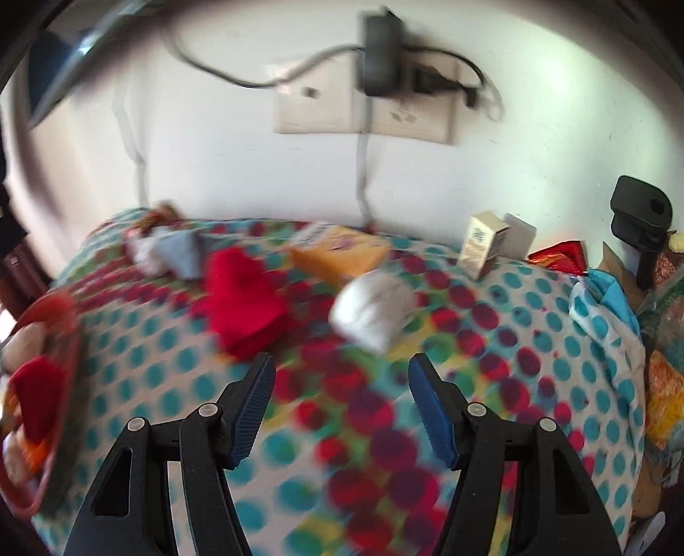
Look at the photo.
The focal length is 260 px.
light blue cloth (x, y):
(180, 252)
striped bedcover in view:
false
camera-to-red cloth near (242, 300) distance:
17.2cm
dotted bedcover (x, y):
(492, 368)
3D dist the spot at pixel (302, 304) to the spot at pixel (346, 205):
12.7cm
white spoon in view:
false
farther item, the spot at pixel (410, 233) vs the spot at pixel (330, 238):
the spot at pixel (410, 233)
